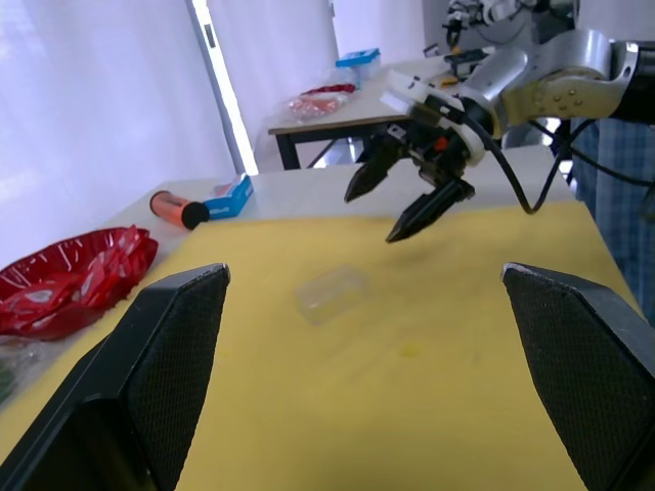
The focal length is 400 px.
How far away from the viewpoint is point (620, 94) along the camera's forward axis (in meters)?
0.331

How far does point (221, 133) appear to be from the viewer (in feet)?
4.024

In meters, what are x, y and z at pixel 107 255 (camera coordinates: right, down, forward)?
(-0.310, 0.018, 0.570)

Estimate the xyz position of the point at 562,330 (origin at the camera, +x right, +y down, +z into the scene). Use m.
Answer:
(0.045, 0.017, 0.077)

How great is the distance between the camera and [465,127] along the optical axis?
347 millimetres

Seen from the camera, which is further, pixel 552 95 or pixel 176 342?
pixel 552 95

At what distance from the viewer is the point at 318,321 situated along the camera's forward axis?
370mm

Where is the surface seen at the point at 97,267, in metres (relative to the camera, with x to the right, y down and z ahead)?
(-0.298, 0.033, 0.523)

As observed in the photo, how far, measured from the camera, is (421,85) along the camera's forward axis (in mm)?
336

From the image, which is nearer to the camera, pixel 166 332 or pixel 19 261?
pixel 166 332

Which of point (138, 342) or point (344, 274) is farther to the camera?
point (344, 274)

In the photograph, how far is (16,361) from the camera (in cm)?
41.8

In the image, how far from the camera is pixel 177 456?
70 mm

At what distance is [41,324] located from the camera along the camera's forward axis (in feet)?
1.397

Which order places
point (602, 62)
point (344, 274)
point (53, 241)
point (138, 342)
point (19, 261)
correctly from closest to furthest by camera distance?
point (138, 342) < point (602, 62) < point (344, 274) < point (19, 261) < point (53, 241)

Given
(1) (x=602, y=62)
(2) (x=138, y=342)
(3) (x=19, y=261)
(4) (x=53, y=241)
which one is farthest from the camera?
(4) (x=53, y=241)

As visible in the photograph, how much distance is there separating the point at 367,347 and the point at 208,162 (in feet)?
3.174

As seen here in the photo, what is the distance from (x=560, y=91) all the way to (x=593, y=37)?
4.7 centimetres

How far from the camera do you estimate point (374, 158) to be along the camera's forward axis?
1.299 feet

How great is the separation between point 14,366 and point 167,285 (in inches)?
16.93

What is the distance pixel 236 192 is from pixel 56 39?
1.643 ft

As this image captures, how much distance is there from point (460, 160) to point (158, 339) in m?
0.342

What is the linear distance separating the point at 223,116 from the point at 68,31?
0.481 m
